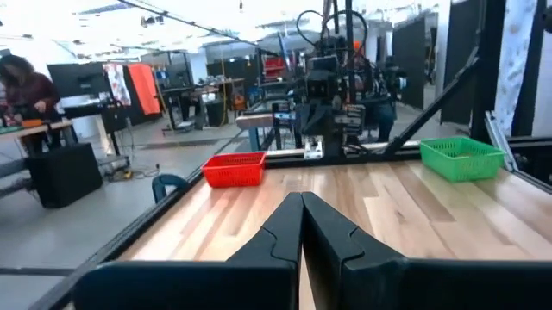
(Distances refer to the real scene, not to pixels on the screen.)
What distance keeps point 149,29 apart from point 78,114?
5.940 ft

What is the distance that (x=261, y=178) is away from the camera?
71.8 cm

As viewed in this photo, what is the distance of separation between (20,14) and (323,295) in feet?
18.636

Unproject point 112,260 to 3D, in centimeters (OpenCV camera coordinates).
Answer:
(-26.1, 16.3, 43.7)

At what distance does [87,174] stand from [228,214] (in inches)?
137.38

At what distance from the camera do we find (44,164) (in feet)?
9.472

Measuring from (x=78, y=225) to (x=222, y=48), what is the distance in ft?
11.467

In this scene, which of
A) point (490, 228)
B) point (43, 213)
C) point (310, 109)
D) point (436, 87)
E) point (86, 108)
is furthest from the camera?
point (436, 87)

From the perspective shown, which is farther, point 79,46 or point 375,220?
point 79,46

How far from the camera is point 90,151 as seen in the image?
336.1 centimetres

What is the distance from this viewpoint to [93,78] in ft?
12.230

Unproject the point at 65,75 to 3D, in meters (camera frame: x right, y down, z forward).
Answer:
(-2.738, -1.058, 3.558)

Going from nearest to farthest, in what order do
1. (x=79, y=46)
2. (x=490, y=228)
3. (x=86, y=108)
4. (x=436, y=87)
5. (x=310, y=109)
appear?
(x=490, y=228)
(x=310, y=109)
(x=86, y=108)
(x=436, y=87)
(x=79, y=46)

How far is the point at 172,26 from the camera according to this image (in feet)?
14.656

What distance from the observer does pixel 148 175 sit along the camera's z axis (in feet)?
12.276

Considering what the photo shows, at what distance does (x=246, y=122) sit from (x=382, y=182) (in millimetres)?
1335

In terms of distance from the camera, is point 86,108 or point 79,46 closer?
point 86,108

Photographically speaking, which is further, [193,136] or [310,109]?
[193,136]

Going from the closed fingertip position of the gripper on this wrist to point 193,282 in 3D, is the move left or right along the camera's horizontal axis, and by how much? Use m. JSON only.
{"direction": "left", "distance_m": 0.021}

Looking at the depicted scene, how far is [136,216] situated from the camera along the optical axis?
2.574 meters

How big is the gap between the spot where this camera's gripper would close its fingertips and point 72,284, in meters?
0.420

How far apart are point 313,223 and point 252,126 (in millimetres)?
1789

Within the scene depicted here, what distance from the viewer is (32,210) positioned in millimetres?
2983

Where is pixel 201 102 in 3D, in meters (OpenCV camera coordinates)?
(-1.446, -1.049, 5.286)

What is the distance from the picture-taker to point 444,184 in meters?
0.567

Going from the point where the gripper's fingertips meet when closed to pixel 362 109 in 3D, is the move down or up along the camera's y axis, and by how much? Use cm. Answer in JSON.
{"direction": "up", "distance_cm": 10.7}

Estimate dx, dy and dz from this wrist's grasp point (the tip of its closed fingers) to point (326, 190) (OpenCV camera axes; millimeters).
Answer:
(95, 53, 497)
